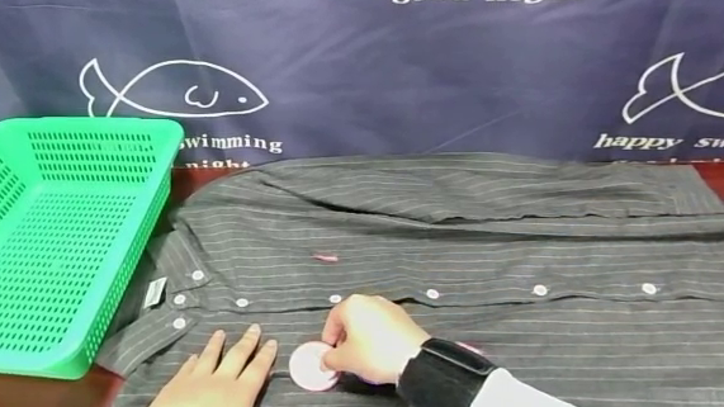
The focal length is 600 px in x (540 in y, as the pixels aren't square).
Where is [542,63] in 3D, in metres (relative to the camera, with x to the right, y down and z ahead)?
(0.191, -0.165, 0.638)

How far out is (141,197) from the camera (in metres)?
0.607

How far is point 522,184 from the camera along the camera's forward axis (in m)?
0.727

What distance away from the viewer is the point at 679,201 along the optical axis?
68.2cm

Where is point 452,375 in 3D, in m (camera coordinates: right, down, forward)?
(0.061, 0.130, 0.453)

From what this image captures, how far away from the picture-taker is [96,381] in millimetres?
590

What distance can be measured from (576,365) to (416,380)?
7.61 inches

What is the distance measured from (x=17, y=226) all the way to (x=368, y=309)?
479 mm

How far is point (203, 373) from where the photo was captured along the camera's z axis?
533mm

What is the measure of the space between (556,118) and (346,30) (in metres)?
0.273

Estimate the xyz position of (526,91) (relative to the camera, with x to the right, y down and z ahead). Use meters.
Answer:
(0.183, -0.139, 0.675)

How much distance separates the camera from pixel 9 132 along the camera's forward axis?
0.720m

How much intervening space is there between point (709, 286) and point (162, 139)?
0.594 meters

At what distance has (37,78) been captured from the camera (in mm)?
673

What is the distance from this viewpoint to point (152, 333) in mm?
593

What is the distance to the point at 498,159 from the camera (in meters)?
0.757
